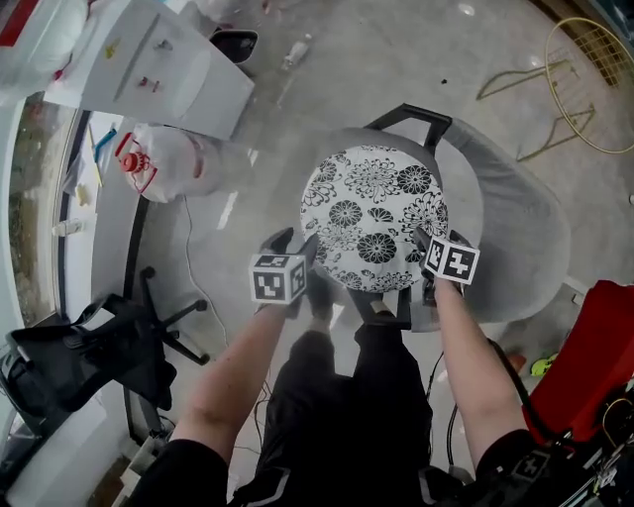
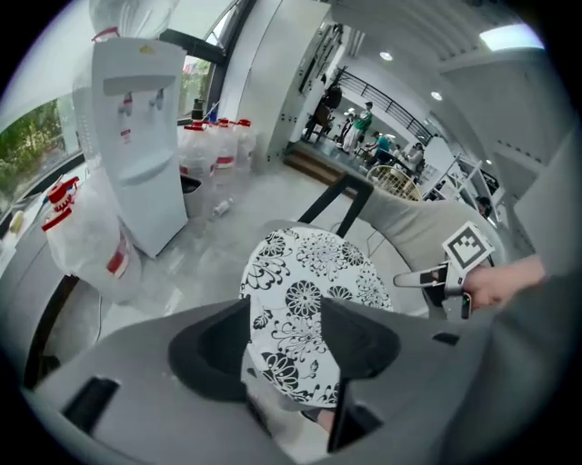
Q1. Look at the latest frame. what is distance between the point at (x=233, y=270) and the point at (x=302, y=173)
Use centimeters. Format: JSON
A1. {"value_cm": 167.0}

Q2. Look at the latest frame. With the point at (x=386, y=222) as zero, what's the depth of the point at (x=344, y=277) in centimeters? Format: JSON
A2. {"value_cm": -8.0}

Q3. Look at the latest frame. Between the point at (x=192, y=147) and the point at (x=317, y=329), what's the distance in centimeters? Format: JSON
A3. {"value_cm": 99.6}

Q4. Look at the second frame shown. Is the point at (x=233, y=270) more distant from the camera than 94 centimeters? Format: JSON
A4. {"value": false}

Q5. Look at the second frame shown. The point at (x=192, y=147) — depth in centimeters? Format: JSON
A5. {"value_cm": 63.0}

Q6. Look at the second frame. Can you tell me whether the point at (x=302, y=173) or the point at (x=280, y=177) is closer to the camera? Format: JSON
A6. {"value": "point at (x=280, y=177)"}

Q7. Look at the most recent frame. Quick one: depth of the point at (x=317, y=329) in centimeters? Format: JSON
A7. {"value_cm": 20.2}

